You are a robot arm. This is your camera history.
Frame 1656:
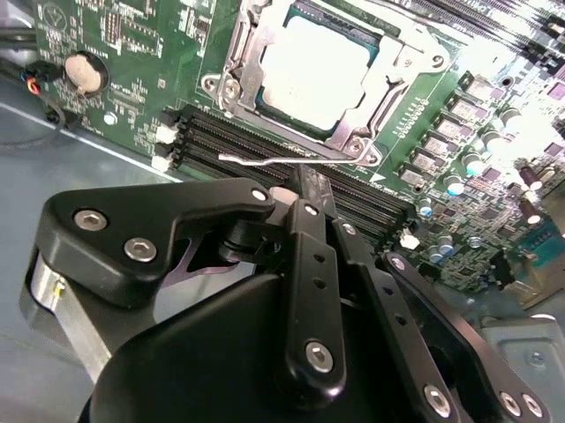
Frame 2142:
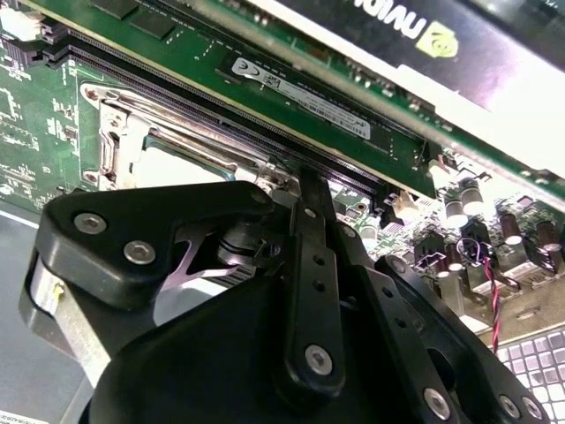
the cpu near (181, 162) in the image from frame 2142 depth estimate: 6 inches.
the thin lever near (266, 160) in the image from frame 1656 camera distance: 8 inches.
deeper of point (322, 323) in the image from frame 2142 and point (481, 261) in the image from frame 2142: Point (481, 261) in the image from frame 2142.
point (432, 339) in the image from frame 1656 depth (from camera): 4 inches.
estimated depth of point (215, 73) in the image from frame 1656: 7 inches.
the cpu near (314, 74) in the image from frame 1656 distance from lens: 6 inches.
